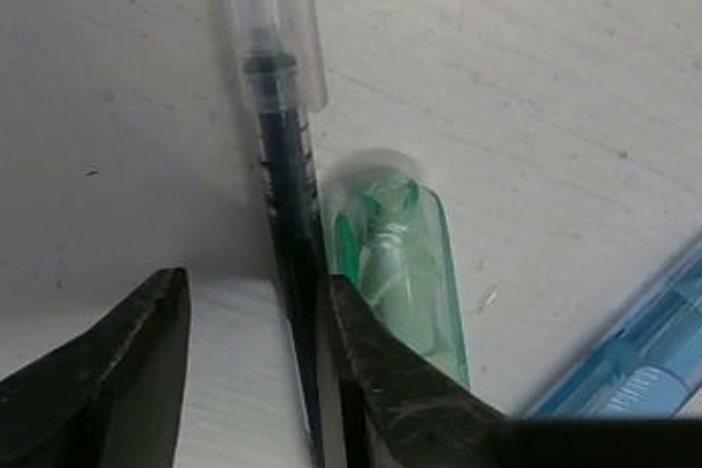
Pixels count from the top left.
Is the pointing axis of your fingers within 2 centimeters of the dark pen? Return a boolean. false
how far in front of the tool tip is the mint highlighter located at (398,265), along the approach
Use a full sentence. Along the tool axis, the mint highlighter located at (398,265) sits beyond the tool tip by 0.6 centimeters.
Would the dark pen remain out ahead of the end effector after it moves 3 centimeters forward? Return a boolean. false
Is the blue highlighter located at (676,325) positioned less than 20 centimeters from the arm's fingertips? Return a boolean. true
Sideways, where's the mint highlighter located at (398,265) compared to the fingertips? Use a full sentence. Laterally, the mint highlighter located at (398,265) lies away from the gripper tips by 2.9 centimeters right.
